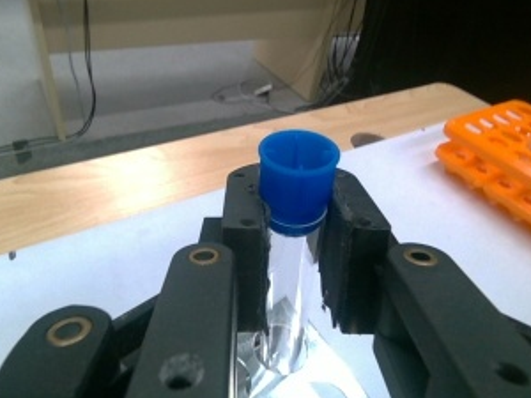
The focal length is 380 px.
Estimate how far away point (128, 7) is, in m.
1.27
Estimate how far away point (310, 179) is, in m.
0.09
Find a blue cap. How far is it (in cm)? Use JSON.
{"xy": [300, 154], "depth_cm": 9.9}
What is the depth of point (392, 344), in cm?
7.4
